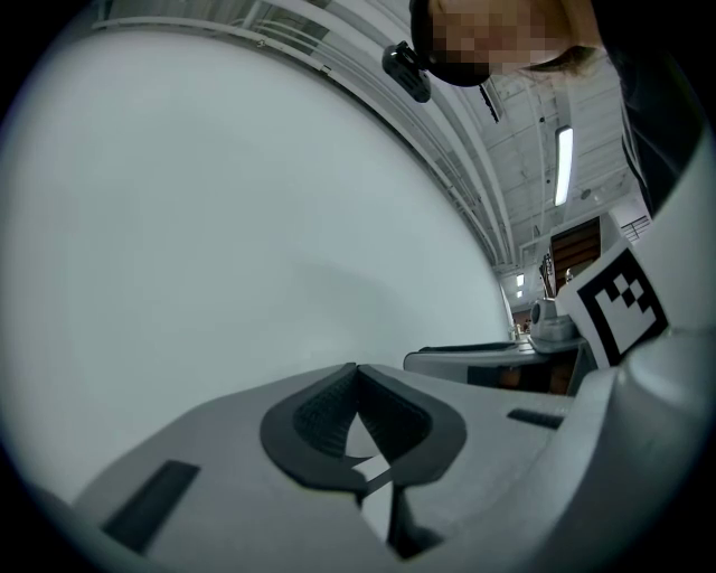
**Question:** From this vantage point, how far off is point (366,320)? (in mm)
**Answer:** about 278mm

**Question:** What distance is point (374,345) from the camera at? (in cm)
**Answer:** about 27.4cm

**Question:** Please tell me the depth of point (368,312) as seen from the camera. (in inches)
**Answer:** about 11.3in

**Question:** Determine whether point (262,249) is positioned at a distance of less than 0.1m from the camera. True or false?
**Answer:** false

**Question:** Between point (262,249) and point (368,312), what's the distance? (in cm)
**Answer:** about 19.1cm

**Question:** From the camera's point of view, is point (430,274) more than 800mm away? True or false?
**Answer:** false

